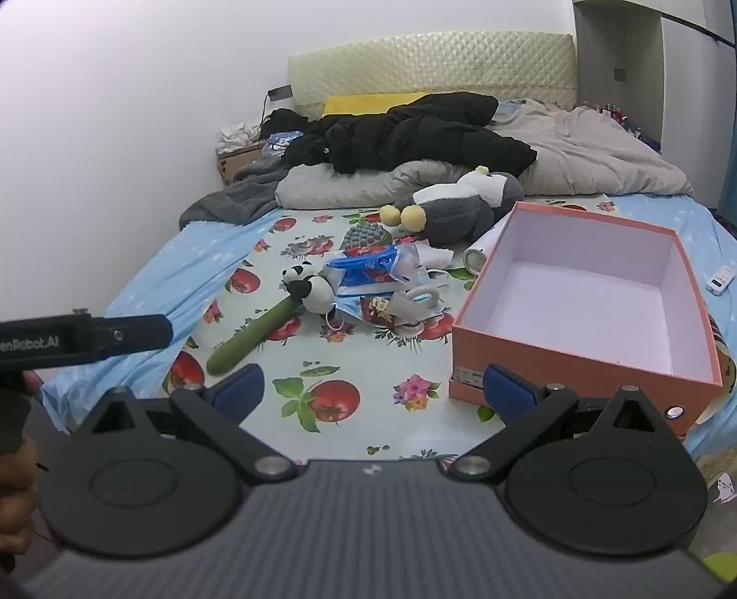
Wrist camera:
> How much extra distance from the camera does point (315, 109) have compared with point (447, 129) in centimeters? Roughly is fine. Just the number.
123
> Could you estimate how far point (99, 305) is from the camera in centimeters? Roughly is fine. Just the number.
117
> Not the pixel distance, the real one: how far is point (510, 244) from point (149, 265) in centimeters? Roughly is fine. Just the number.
99
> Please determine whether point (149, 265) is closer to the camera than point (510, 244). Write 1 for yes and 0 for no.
0
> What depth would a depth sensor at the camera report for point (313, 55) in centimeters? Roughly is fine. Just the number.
184
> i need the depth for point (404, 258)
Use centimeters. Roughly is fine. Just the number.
56
